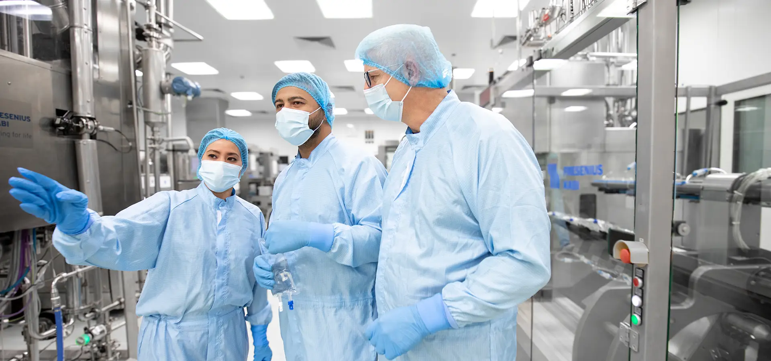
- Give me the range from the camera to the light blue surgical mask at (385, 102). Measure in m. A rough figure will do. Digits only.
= 1.04
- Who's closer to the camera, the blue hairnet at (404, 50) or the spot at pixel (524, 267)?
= spot at pixel (524, 267)
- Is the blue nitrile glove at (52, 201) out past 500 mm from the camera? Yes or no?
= Yes.
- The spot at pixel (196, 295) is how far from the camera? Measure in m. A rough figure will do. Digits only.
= 1.20
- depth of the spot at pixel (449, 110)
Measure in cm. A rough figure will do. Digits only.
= 99
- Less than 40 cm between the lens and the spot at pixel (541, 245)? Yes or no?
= No.
